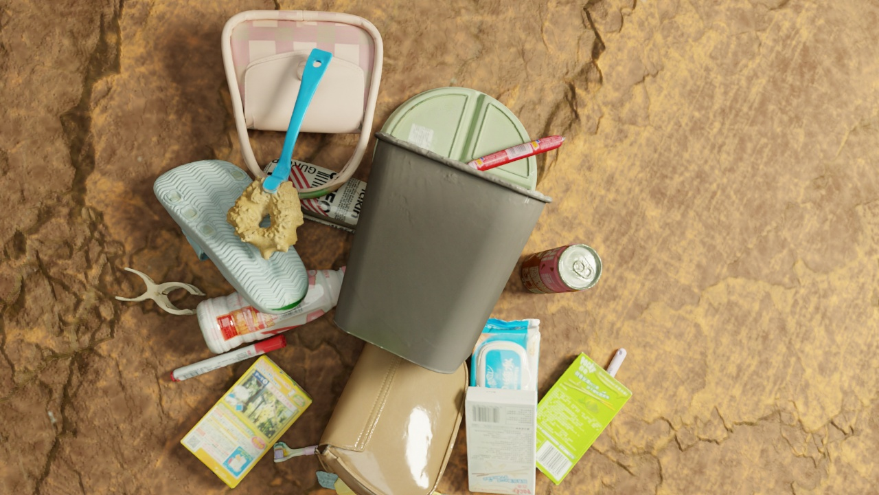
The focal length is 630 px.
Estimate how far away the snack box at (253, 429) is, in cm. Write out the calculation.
Opposite edges: (287, 374), (204, 464)
Physical span across the line of sight ~ 15.2 cm
Span in pixels = sqrt((287 - 204)**2 + (464 - 374)**2) = 122 px
Distance from the camera = focal length * physical span / span in pixels = 630 * 15.2 / 122 = 78.5 cm
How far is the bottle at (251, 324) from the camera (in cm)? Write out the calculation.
Opposite edges: (200, 328), (342, 280)
Physical span across the line of sight ~ 18.6 cm
Span in pixels = sqrt((342 - 200)**2 + (328 - 280)**2) = 150 px
Distance from the camera = focal length * physical span / span in pixels = 630 * 18.6 / 150 = 78.1 cm
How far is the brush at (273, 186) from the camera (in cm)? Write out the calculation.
Opposite edges: (332, 54), (239, 237)
Physical span across the line of sight ~ 23.4 cm
Span in pixels = sqrt((332 - 239)**2 + (237 - 54)**2) = 205 px
Distance from the camera = focal length * physical span / span in pixels = 630 * 23.4 / 205 = 71.9 cm
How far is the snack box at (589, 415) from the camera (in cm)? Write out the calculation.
Opposite edges: (626, 352), (536, 462)
Physical span across the line of sight ~ 18.8 cm
Span in pixels = sqrt((626 - 536)**2 + (462 - 352)**2) = 142 px
Distance from the camera = focal length * physical span / span in pixels = 630 * 18.8 / 142 = 83.4 cm
